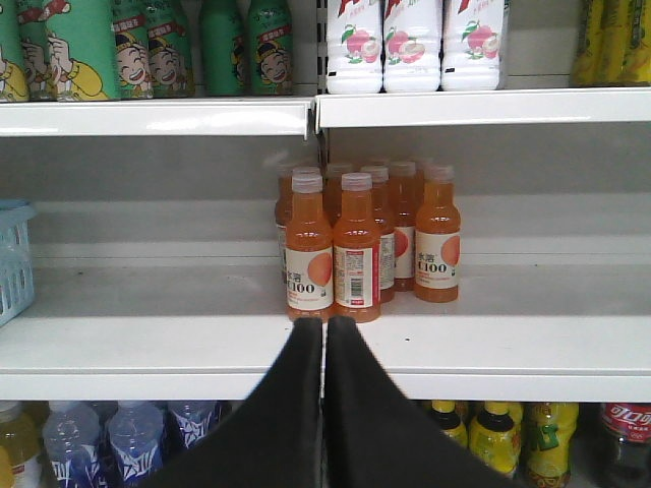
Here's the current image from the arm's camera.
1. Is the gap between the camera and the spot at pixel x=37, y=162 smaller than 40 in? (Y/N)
Y
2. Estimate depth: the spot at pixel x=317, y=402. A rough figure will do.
about 9 cm
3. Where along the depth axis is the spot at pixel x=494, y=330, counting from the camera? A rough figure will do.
about 64 cm
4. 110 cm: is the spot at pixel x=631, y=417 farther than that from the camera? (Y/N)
N
